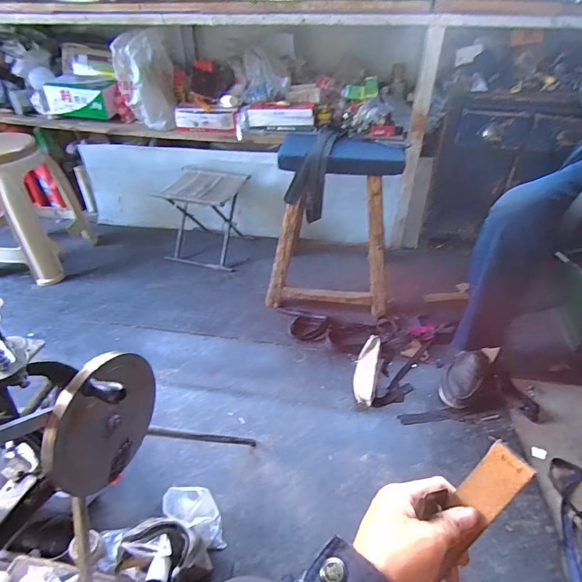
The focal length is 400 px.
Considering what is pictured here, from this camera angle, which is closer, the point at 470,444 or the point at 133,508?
the point at 133,508

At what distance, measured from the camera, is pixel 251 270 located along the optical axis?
139.8 centimetres

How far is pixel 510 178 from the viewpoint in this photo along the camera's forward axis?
1.309 metres

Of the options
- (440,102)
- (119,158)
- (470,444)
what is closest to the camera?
(470,444)

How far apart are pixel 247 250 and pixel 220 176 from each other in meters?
0.293

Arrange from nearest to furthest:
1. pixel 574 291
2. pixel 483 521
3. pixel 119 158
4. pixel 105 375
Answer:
pixel 483 521
pixel 105 375
pixel 574 291
pixel 119 158

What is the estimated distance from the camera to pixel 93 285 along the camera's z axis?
1365mm

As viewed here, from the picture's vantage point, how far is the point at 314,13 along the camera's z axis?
108.2 centimetres

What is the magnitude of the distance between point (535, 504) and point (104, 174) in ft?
5.294

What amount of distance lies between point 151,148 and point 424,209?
995mm

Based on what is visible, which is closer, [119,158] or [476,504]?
[476,504]

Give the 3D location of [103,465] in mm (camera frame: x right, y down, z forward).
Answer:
(-227, 211, 488)

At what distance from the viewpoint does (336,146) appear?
41.50 inches

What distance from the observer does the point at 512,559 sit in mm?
744

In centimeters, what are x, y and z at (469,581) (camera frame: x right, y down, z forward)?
(31.3, 51.0, 70.8)

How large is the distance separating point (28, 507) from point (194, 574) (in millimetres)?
383

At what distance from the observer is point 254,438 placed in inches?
36.28

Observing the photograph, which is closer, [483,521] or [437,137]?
[483,521]

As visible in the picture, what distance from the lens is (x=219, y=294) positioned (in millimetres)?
1310

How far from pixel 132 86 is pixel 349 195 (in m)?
0.793

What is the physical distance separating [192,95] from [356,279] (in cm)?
83.0

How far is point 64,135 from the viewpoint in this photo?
1.625 m

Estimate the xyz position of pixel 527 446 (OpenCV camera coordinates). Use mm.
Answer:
(554, 363, 942)
